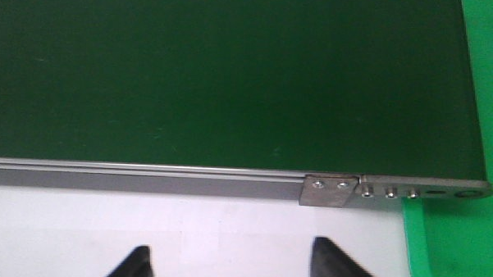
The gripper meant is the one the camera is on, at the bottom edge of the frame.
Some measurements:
- Compute the distance from the fingertips to the green tray located at 449,233.
Options: 25 cm | 116 cm | 12 cm | 54 cm
- 25 cm
